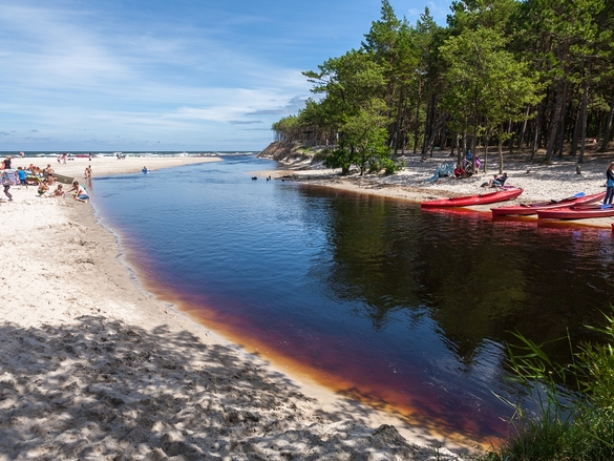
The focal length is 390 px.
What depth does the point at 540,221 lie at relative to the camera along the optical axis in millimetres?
22927

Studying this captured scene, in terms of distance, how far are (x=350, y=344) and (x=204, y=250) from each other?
9879 mm

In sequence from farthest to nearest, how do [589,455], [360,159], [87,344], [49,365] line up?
[360,159] → [87,344] → [49,365] → [589,455]

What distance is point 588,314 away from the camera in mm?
10557

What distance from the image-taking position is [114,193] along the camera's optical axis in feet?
119

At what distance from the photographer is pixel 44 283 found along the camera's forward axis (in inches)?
387

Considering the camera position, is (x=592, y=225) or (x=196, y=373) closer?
(x=196, y=373)

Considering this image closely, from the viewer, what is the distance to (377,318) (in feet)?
34.1

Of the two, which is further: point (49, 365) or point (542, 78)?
point (542, 78)

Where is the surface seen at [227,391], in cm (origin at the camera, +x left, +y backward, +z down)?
(122, -584, 245)

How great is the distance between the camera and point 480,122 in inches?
1533

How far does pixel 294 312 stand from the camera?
34.9ft

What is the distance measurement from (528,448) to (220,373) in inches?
184

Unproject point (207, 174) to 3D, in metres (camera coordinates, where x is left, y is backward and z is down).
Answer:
(17.20, -65.92, -9.58)

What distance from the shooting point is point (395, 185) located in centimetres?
3877

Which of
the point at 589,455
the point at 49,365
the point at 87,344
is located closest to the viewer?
the point at 589,455

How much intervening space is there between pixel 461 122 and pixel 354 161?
13054 millimetres

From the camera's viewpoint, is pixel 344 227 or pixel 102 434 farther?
pixel 344 227

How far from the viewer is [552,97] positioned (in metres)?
44.2

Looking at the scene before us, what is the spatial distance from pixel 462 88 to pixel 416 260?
80.2 ft

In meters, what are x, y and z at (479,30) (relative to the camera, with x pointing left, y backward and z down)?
(-14.26, -32.47, -16.55)

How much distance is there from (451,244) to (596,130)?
4784 centimetres

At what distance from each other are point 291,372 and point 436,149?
59.7 m
